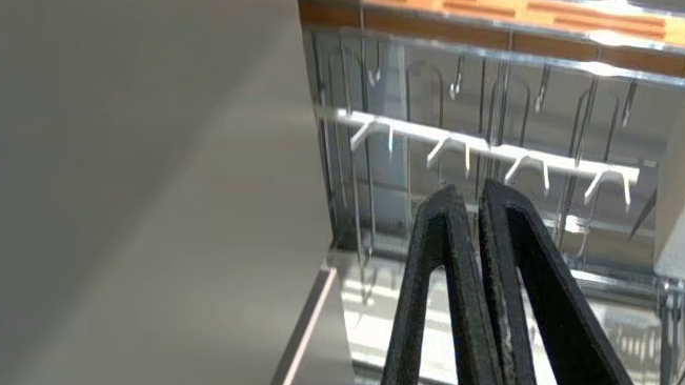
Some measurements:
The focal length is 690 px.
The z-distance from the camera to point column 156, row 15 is 28.5 centimeters.
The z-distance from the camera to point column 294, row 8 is 42.2 centimeters.
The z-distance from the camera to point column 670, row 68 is 51.6 centimeters.
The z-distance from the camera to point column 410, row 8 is 57.5 centimeters.
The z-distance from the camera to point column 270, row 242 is 43.7 centimeters.
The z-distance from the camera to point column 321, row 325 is 55.8 centimeters.
